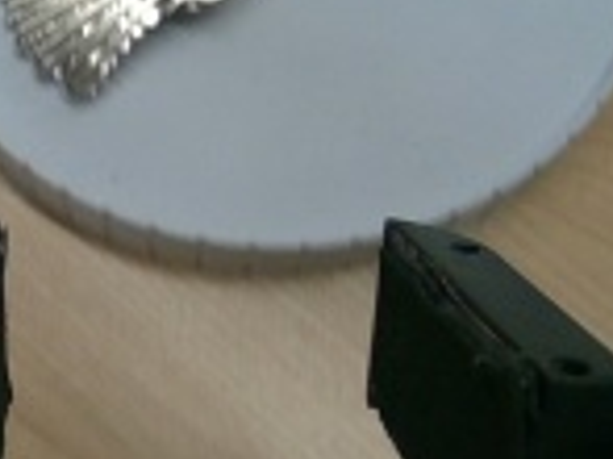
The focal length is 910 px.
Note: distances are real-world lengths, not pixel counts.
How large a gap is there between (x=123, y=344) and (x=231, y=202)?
0.04 m

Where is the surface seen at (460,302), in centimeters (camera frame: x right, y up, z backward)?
(1.4, -0.7, -9.0)

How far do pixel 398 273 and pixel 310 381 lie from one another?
3.60 inches

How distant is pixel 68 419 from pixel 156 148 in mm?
59

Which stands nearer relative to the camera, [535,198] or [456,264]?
[456,264]

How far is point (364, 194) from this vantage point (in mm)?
190

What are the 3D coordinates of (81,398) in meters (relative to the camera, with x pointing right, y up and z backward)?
(-0.046, -0.034, -0.179)

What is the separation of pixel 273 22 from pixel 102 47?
0.125 ft

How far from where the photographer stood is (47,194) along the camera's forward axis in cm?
18.8

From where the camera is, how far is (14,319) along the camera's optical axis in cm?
18.3

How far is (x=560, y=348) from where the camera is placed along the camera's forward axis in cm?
8.1

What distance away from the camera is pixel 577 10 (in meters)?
0.21

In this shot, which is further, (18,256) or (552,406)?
(18,256)

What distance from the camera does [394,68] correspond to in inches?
7.96

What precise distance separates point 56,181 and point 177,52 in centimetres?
4.0

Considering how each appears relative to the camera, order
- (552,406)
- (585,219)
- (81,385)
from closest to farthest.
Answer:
(552,406)
(81,385)
(585,219)

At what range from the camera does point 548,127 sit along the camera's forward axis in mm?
199

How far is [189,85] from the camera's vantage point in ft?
0.64

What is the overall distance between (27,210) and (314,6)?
78mm

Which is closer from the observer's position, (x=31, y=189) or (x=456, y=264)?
(x=456, y=264)

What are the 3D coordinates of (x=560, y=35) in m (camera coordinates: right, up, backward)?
(0.052, 0.041, -0.208)

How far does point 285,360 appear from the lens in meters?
0.19

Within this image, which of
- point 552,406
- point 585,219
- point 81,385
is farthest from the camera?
point 585,219
